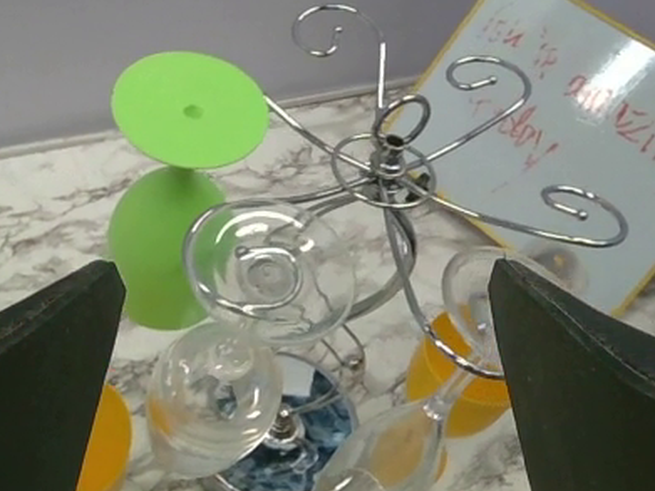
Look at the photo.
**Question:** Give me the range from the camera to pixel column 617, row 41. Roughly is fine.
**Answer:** 72 centimeters.

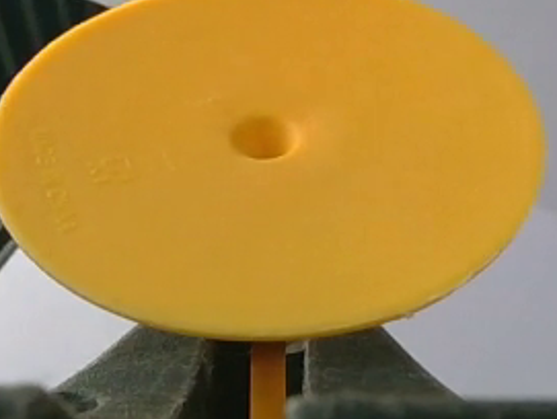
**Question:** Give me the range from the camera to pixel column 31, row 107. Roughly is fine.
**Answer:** 11 centimeters.

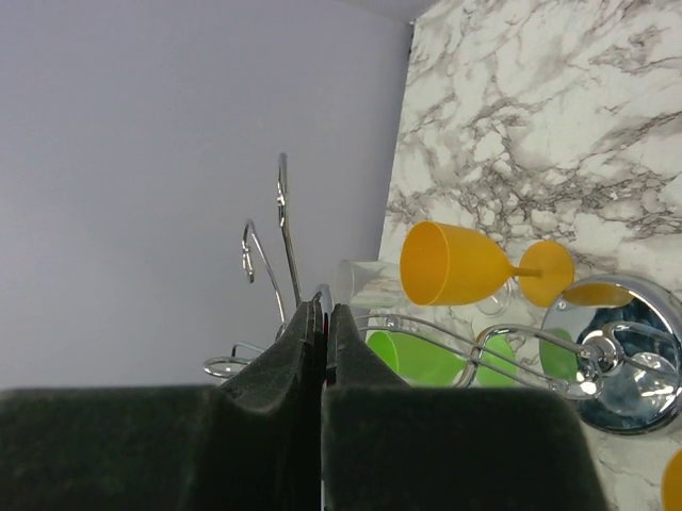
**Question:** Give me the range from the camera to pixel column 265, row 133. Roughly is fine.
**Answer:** 76 centimeters.

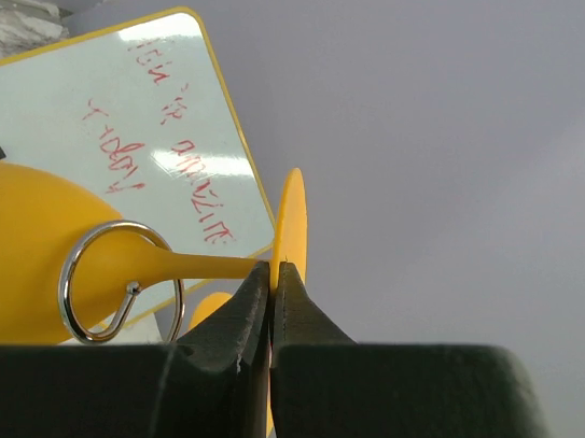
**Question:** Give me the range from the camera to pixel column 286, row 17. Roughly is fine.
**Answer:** 61 centimeters.

